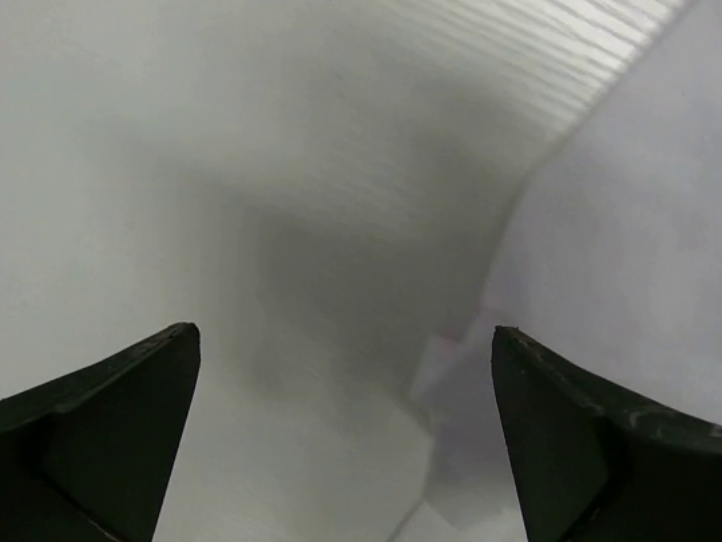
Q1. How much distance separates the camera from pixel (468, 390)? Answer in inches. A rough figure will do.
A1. It's roughly 8 in from the lens.

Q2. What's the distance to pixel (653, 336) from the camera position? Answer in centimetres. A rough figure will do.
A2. The depth is 18 cm.

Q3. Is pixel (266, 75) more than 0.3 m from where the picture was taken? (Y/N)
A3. N

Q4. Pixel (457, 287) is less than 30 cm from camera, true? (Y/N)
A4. Y

